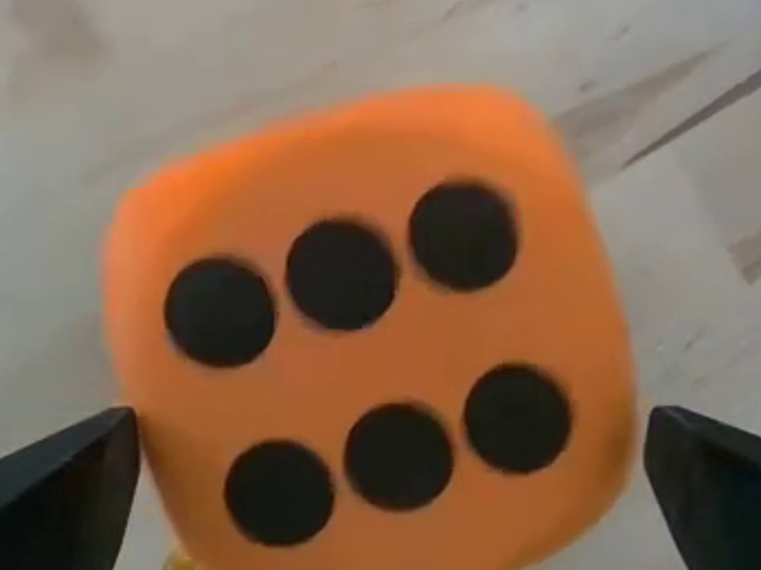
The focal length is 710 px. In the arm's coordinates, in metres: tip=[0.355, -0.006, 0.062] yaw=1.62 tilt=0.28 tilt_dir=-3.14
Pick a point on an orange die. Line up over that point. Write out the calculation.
Orange die: at (367, 347)
Going straight down, the gripper lands at: (398, 432)
Gap right in the picture ≈ -0.005 m
Gap up in the picture ≈ 0.013 m
Picture right, in the arm's axes = (cos(yaw), sin(yaw)) = (cos(1.62), sin(1.62)) = (-0.049, 0.999)
Picture up, in the arm's axes = (-sin(yaw), cos(yaw)) = (-0.999, -0.049)
Move = gap right * picture right + gap up * picture up = -0.005 * (-0.049, 0.999) + 0.013 * (-0.999, -0.049) = (-0.013, -0.006) m
Target = tip + move = (0.355, -0.006) + (-0.013, -0.006) = (0.342, -0.012) m
Length of the move = sqrt((-0.013)^2 + (-0.006)^2) = 0.014 m
Lined up before the move (within 0.02 m)? 0.014 < 0.02, so yes
